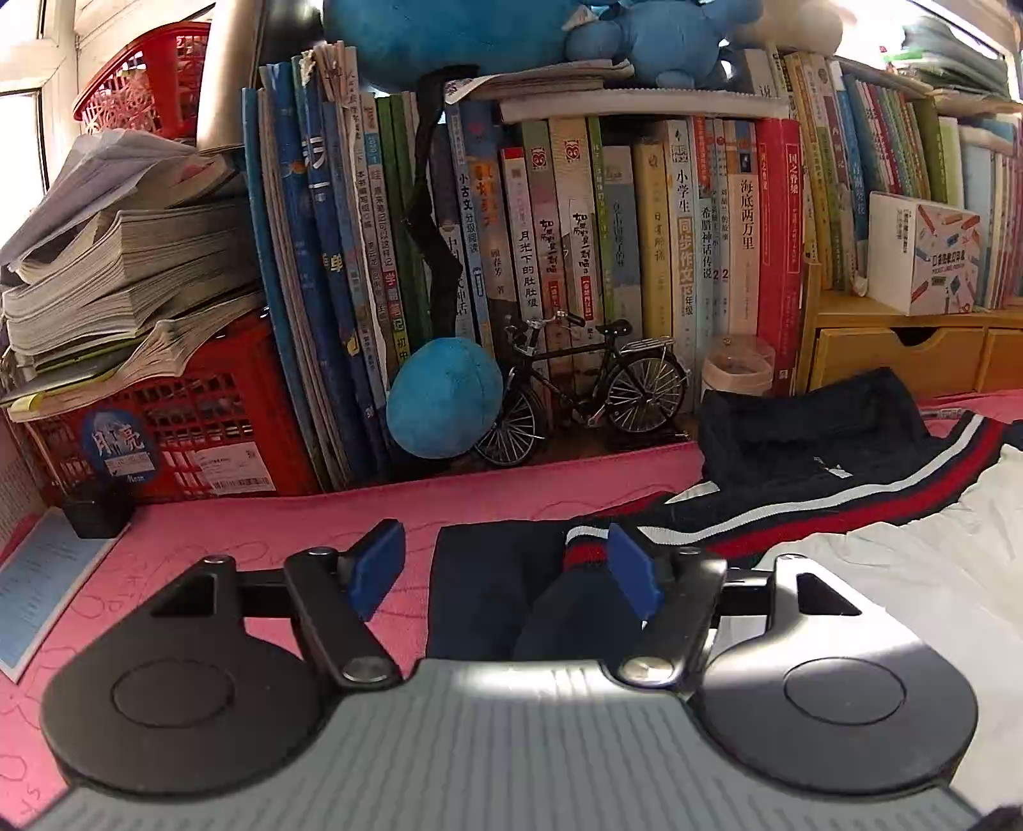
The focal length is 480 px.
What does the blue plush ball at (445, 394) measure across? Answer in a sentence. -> A gripper closing on the blue plush ball at (445, 394) needs an opening of about 7.6cm.
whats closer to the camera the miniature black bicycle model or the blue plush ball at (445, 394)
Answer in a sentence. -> In the depth comparison of the miniature black bicycle model and the blue plush ball at (445, 394), the closer one is the blue plush ball.
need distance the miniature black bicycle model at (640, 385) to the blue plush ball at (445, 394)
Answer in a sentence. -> Going straight from the miniature black bicycle model at (640, 385) to the blue plush ball at (445, 394) covers 14.3cm.
